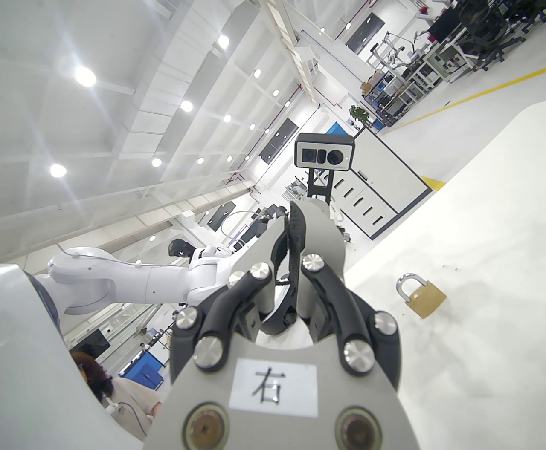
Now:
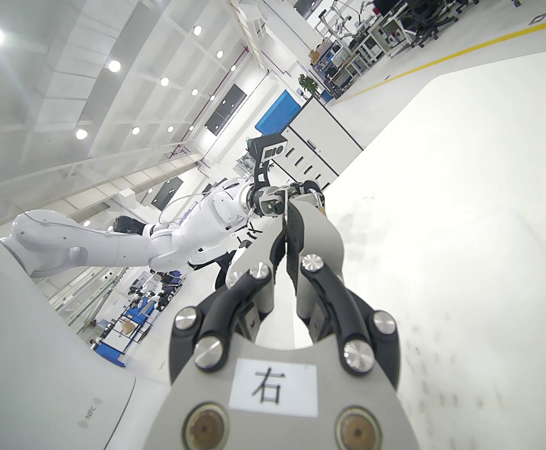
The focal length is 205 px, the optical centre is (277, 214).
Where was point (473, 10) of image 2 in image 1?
[542, 28]
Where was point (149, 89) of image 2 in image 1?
[214, 125]
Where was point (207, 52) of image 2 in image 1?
[264, 92]
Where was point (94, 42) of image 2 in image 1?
[169, 87]
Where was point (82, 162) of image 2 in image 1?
[155, 185]
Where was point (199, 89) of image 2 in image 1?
[256, 124]
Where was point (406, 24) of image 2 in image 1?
[466, 49]
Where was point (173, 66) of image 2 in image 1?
[235, 105]
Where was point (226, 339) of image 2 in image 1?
on the gripper
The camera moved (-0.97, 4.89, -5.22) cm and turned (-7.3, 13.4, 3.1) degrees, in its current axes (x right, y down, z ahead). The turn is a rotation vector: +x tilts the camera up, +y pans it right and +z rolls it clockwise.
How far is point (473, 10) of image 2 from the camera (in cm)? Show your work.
In image 1: (542, 28)
Lens distortion: too large to triangulate
Depth ≈ 244.8 cm
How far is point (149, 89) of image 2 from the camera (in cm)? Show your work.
In image 1: (214, 125)
Lens distortion: too large to triangulate
Depth ≈ 406.3 cm
